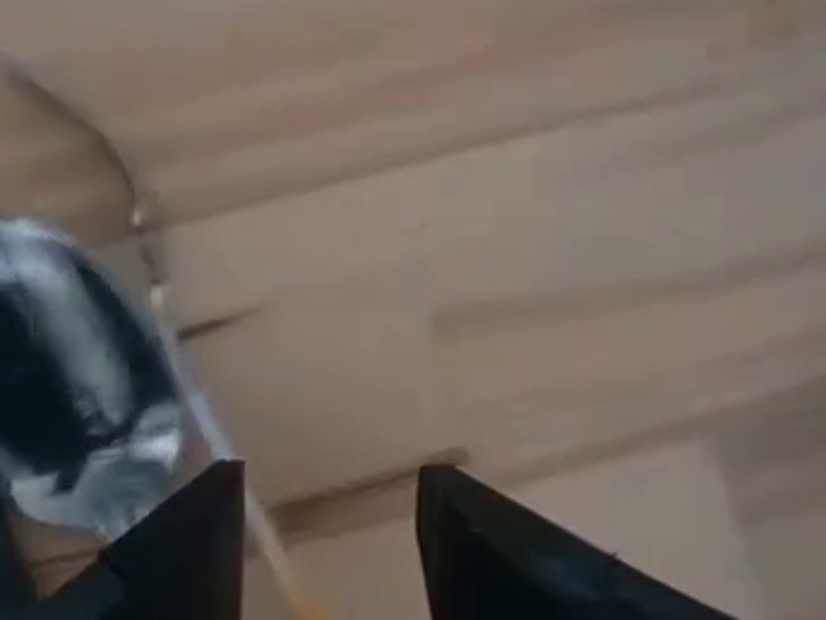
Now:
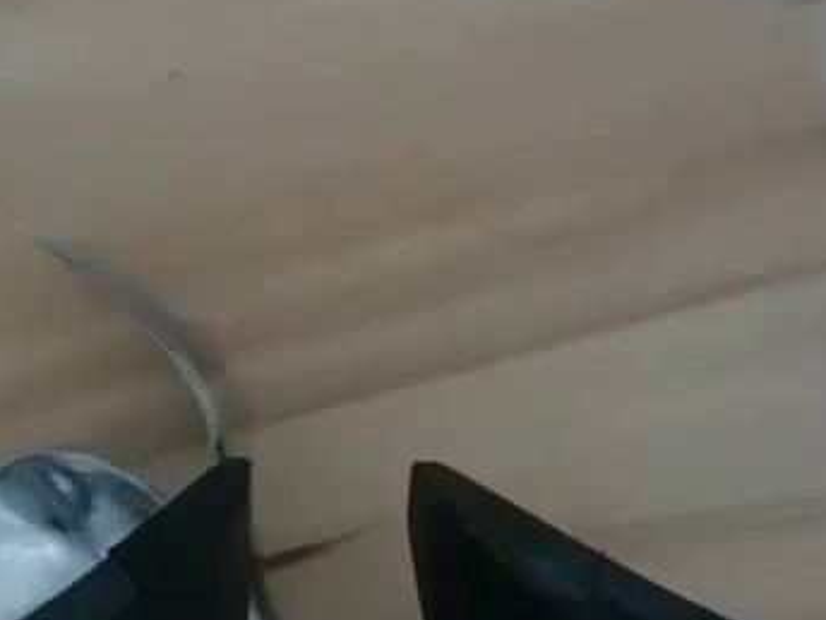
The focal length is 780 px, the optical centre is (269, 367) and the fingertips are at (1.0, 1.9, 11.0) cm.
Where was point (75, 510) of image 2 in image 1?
[18, 264]
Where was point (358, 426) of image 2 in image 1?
[257, 226]
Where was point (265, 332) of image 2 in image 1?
[181, 149]
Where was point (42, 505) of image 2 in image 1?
out of view
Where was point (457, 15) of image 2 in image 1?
out of view
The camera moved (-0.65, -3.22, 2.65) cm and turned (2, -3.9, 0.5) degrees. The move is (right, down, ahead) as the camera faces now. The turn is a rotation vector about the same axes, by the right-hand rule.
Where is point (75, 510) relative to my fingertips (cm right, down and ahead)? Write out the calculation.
In image 1: (18, 264)
Lens distortion: small
Corrected for the turn = (18, 264) rotated by (-2, 3.9, -0.5) degrees = (76, 295)
Shift in y = 295 - 510 = -215 px
Pixels from centre = 295 - 367 = -72 px
Depth = (focal length · move down - pixels from centre · move ahead) / shift = (780 · (-3.22) - (-72) · 2.65) / (-215) = (-2511.6 - (-190.8)) / (-215) = -2320.8 / (-215) = 10.8 cm
Right of the camera = (x - centre x) · depth / focal length = (75 - 269) · 10.8 / 780 = -2.7 cm
Down from the camera = (y - centre y) · depth / focal length = (510 - 367) · 10.8 / 780 = 2.0 cm
From the fingertips = (right, down, depth) - fingertips = (-2.7, 2.0, 10.8) - (1.0, 1.9, 11.0) = (-3.7, 0.1, -0.2) cm
Would closing now pinch that exact spot? maybe
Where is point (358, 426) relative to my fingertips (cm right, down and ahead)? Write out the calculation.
In image 1: (257, 226)
Lens distortion: small
Corrected for the turn = (257, 226) rotated by (-2, 3.9, -0.5) degrees = (309, 254)
Shift in y = 254 - 426 = -172 px
Pixels from centre = 254 - 367 = -113 px
Depth = (focal length · move down - pixels from centre · move ahead) / shift = (780 · (-3.22) - (-113) · 2.65) / (-172) = (-2511.6 - (-299.45)) / (-172) = -2212.15 / (-172) = 12.9 cm
Right of the camera = (x - centre x) · depth / focal length = (358 - 269) · 12.9 / 780 = 1.5 cm
Down from the camera = (y - centre y) · depth / focal length = (426 - 367) · 12.9 / 780 = 1.0 cm
From the fingertips = (right, down, depth) - fingertips = (1.5, 1.0, 12.9) - (1.0, 1.9, 11.0) = (0.5, -0.9, 1.9) cm
Would closing now pinch that exact spot? no
